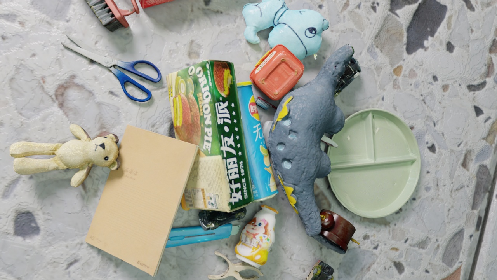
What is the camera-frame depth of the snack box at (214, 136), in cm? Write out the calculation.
Edge pixels: (199, 62), (218, 211)
Physical span across the view ≈ 25.3 cm
Span in the image = √((218 - 199)² + (211 - 62)²) = 150 px
Focal length ≈ 360 px
Distance = focal length · physical span / span in the image = 360 · 25.3 / 150 = 60.7 cm
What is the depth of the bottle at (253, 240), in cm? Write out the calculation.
Edge pixels: (270, 207), (246, 263)
Physical span across the view ≈ 11.3 cm
Span in the image = √((270 - 246)² + (263 - 207)²) = 61 px
Distance = focal length · physical span / span in the image = 360 · 11.3 / 61 = 66.7 cm
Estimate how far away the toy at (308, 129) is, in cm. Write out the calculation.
Edge pixels: (349, 44), (308, 234)
Physical span across the view ≈ 35.0 cm
Span in the image = √((349 - 308)² + (234 - 44)²) = 194 px
Distance = focal length · physical span / span in the image = 360 · 35.0 / 194 = 64.9 cm
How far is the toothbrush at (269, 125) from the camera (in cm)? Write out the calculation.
Edge pixels: (264, 137), (337, 143)
Physical span across the view ≈ 14.3 cm
Span in the image = √((337 - 264)² + (143 - 137)²) = 73 px
Distance = focal length · physical span / span in the image = 360 · 14.3 / 73 = 70.5 cm
